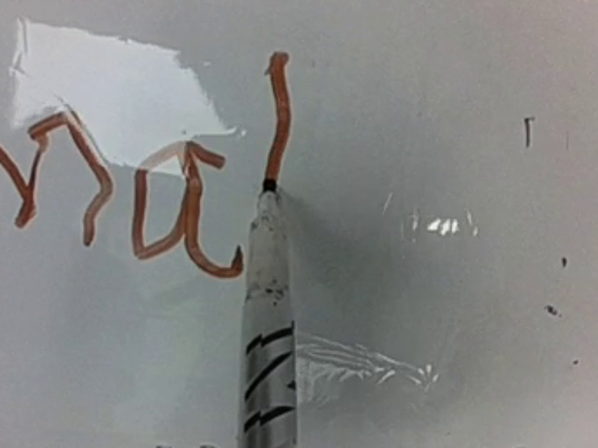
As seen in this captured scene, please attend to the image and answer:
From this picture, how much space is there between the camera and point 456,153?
5.18 inches

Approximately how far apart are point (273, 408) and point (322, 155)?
5.9 cm

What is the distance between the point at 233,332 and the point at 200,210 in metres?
0.032

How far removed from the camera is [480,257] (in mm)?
140

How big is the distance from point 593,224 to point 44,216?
0.441ft

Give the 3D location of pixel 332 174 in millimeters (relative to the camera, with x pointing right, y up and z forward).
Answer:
(8, 11, 133)

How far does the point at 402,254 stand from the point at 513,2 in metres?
0.063

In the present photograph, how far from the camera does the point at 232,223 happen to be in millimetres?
136

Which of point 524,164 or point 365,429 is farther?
point 365,429

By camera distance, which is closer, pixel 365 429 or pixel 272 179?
pixel 272 179

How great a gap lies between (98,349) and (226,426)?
0.133 ft

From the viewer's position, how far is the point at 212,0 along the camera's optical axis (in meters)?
0.120

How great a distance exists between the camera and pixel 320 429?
0.155 m

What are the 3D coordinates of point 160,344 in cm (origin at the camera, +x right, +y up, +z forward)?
(-3.5, -3.0, 14.6)

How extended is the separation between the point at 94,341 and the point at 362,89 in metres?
0.091

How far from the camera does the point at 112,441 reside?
157 millimetres

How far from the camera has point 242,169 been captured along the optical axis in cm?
13.2

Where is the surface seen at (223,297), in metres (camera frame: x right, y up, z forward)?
(-0.018, -0.018, 0.142)

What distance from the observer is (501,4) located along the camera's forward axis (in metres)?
0.121

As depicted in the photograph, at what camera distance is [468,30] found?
0.123 meters

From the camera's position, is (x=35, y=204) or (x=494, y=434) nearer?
(x=35, y=204)
